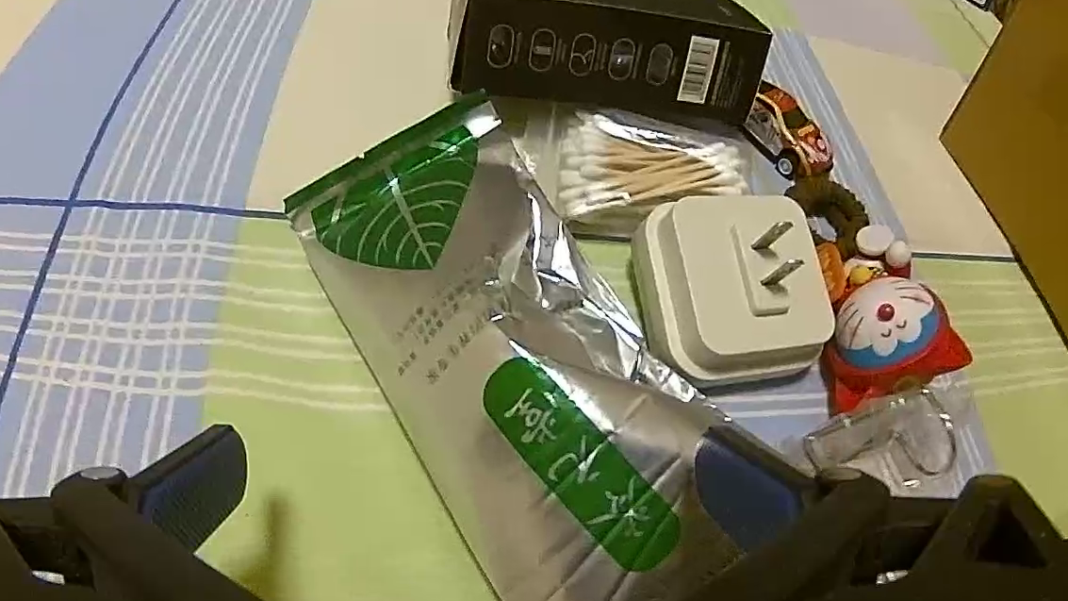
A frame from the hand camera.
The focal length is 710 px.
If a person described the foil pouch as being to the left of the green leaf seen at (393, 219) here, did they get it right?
no
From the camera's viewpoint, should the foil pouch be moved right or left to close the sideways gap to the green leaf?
left
